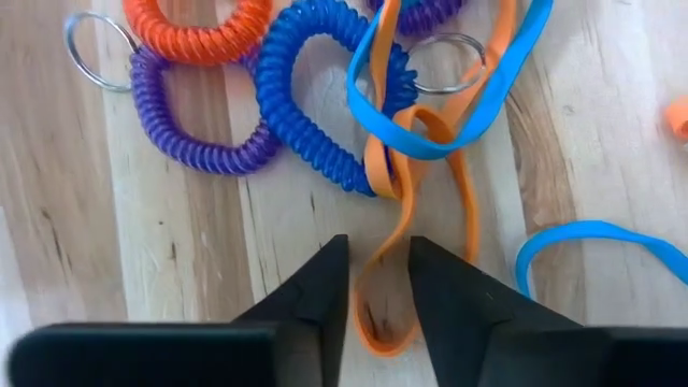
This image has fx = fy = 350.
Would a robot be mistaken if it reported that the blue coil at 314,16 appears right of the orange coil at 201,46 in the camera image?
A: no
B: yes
A
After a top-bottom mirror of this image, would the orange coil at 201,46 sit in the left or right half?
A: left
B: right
A
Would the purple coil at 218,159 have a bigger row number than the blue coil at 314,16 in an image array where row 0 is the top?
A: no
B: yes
B
